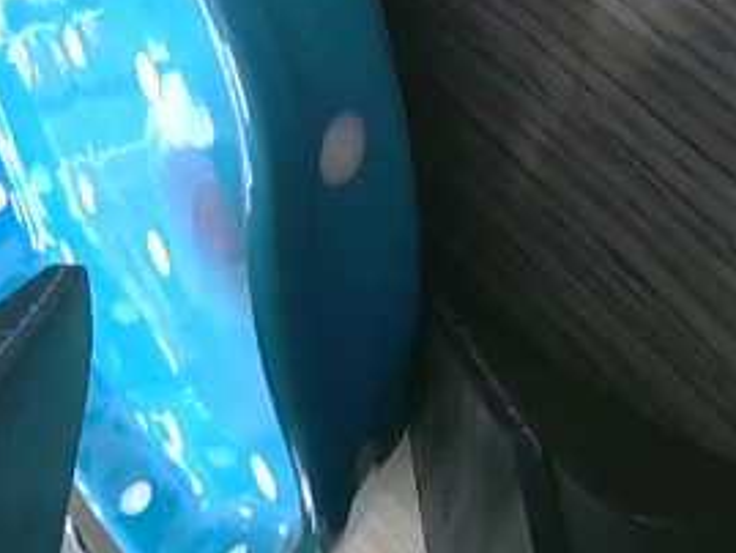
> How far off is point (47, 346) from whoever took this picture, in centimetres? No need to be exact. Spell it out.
twelve centimetres
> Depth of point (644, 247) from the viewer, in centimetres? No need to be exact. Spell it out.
twelve centimetres
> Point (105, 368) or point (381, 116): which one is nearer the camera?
point (381, 116)
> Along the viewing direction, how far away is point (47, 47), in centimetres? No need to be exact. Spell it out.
eighteen centimetres
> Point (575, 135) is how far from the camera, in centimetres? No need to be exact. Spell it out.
twelve centimetres
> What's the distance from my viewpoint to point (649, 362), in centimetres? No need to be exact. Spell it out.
thirteen centimetres
